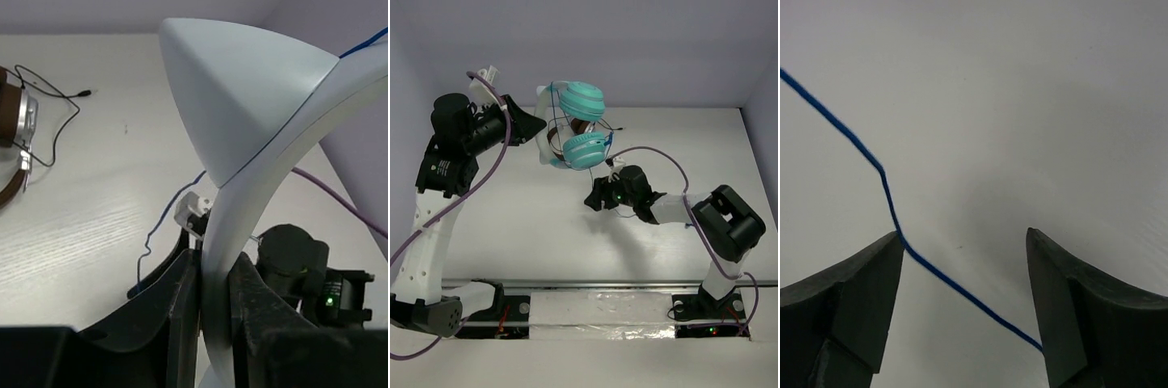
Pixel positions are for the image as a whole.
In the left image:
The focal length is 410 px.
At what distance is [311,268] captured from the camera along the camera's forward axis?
38.1 centimetres

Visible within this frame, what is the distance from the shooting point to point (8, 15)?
0.620 meters

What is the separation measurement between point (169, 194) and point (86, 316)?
0.756ft

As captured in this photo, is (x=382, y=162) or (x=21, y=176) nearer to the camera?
(x=21, y=176)

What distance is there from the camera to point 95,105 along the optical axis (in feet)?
2.167

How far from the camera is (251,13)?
2.985 feet

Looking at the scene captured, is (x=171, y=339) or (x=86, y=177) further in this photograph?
(x=86, y=177)

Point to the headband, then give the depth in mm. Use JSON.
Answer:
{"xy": [259, 171], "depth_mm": 107}

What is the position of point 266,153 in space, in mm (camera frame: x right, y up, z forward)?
(19, 10, 105)

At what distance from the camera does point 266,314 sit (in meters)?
0.085

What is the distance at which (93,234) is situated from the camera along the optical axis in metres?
0.566

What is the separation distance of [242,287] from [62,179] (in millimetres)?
515

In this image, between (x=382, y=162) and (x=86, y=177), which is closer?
(x=86, y=177)

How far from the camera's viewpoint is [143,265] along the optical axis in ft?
1.910

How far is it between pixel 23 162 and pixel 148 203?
0.184 m

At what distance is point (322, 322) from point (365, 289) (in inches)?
2.32

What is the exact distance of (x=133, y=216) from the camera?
608 millimetres

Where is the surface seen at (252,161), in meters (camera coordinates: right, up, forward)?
(0.016, 0.009, 0.108)
